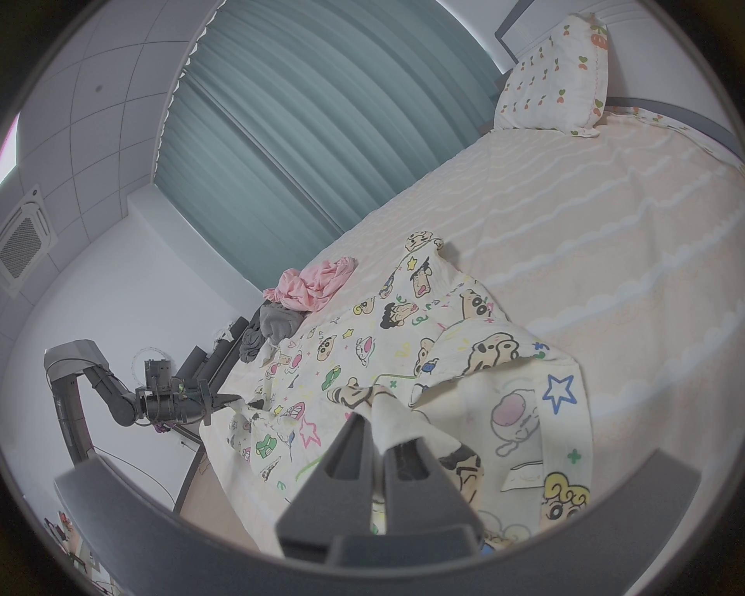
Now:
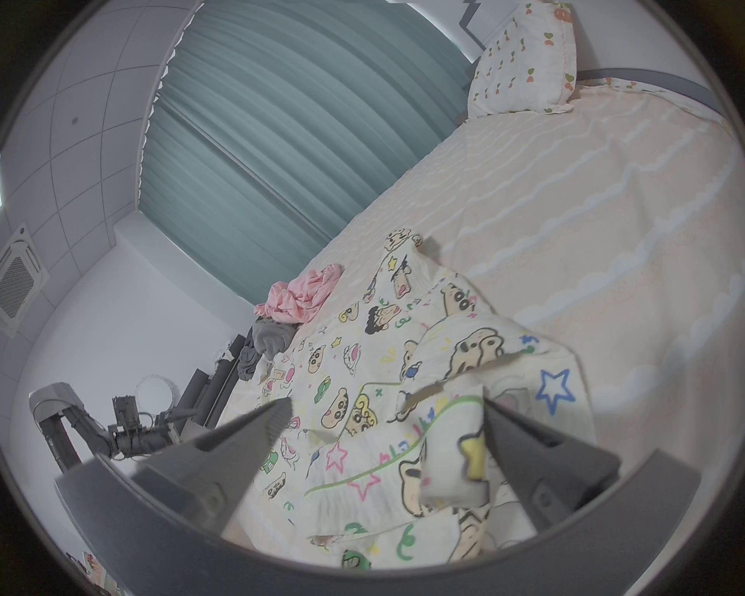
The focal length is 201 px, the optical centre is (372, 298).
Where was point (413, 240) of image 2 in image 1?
[435, 243]
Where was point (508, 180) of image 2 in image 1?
[530, 197]
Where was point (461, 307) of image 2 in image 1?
[478, 312]
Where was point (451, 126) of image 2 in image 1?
[475, 133]
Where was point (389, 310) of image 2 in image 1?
[406, 308]
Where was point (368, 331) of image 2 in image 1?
[383, 325]
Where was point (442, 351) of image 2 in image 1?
[459, 350]
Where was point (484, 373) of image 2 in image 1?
[497, 373]
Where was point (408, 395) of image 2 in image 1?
[424, 387]
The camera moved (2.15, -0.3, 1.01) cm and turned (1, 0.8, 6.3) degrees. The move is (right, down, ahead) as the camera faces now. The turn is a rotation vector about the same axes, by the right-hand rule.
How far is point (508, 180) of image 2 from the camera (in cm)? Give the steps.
Same point in image 1: (530, 197)
Lens distortion: too large to triangulate
Depth ≈ 24.5 cm
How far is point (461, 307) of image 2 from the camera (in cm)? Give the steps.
Same point in image 1: (478, 312)
Lens distortion: too large to triangulate
Depth ≈ 17.3 cm
